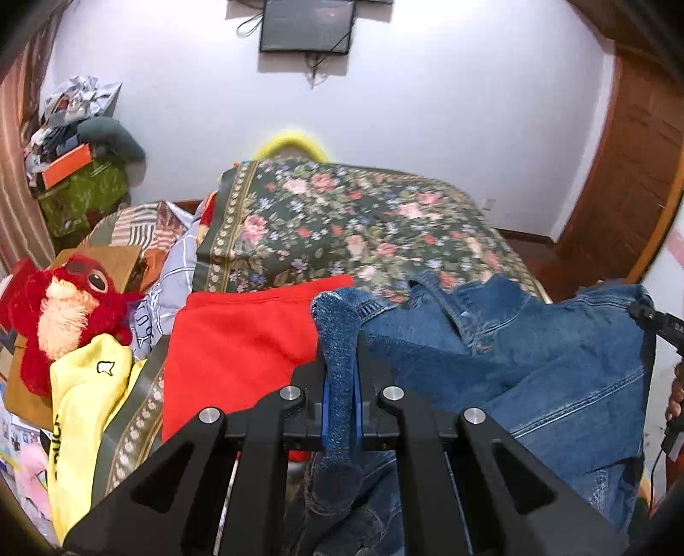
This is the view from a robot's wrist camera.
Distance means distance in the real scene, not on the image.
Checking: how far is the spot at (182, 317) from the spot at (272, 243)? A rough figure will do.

about 20 centimeters

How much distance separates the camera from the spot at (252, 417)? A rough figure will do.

about 7 centimeters

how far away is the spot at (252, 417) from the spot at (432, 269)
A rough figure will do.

about 45 centimeters

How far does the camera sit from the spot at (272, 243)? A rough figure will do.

about 43 centimeters

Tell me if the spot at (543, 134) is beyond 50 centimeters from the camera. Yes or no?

yes

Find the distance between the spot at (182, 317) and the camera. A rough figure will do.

about 29 centimeters

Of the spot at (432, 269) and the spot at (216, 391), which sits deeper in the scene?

the spot at (432, 269)

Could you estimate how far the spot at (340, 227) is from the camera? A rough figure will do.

about 50 centimeters

